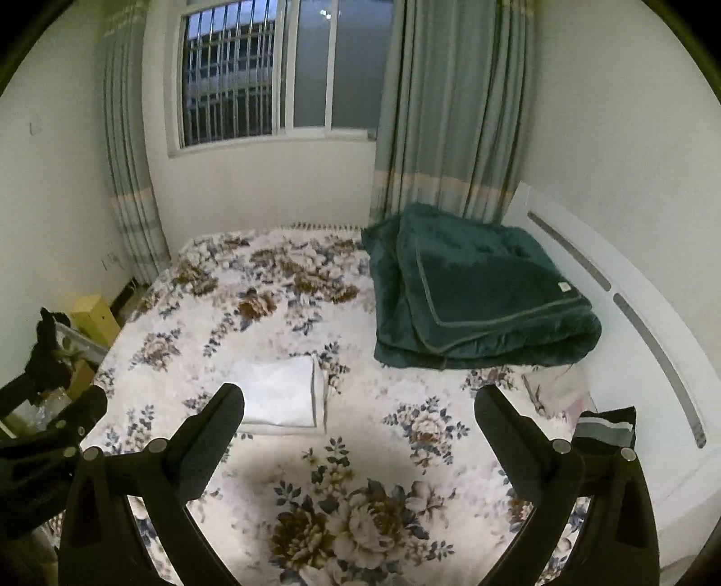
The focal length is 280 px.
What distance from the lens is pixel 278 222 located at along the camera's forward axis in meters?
1.592

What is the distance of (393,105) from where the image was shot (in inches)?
43.31

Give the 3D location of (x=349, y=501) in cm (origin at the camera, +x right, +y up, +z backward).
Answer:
(-2.0, -42.4, -48.3)

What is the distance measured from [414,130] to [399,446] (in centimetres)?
138.0

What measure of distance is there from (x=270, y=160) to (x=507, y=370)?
4.992 ft

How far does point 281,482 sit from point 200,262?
1.026 m

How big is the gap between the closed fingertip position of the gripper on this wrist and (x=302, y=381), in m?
0.514

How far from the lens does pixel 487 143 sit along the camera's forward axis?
1198 mm

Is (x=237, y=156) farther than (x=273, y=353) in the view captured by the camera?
Yes

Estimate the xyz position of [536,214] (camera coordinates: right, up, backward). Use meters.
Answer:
(0.906, 0.456, -1.153)

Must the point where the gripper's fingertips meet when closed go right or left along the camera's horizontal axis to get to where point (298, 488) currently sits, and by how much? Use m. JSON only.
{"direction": "left", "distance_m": 0.131}

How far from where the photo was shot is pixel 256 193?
1.468 meters

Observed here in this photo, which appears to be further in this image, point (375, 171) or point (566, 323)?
point (375, 171)

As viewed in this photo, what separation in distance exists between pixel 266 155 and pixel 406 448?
152.8 centimetres

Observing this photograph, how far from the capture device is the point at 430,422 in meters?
0.654

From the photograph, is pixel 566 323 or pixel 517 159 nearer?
pixel 566 323

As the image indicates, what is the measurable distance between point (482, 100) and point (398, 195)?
733mm

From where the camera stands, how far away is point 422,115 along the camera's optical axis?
1154 millimetres

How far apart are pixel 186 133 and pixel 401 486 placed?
2085 millimetres

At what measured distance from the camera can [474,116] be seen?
1.121 metres

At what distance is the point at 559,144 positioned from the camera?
92.0cm

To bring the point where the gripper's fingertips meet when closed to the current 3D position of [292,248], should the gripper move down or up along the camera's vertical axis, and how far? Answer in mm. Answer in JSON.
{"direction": "up", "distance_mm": 294}

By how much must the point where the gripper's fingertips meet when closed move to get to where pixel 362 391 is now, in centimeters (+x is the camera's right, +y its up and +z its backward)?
(1.0, -19.6, -58.7)

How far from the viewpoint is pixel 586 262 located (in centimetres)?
82.9

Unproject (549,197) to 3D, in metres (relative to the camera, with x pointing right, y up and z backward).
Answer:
(0.934, 0.521, -1.055)
